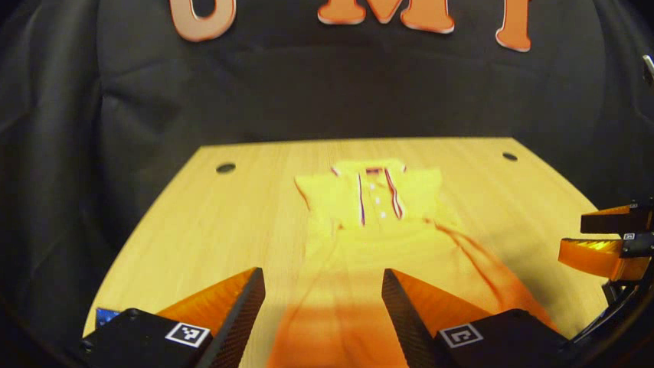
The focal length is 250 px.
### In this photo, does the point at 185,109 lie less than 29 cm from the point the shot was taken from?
No

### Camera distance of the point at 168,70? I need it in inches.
23

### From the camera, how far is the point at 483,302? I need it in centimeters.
26

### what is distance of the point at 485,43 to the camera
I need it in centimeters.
50

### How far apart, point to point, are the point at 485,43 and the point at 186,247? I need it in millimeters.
960

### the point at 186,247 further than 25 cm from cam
Yes

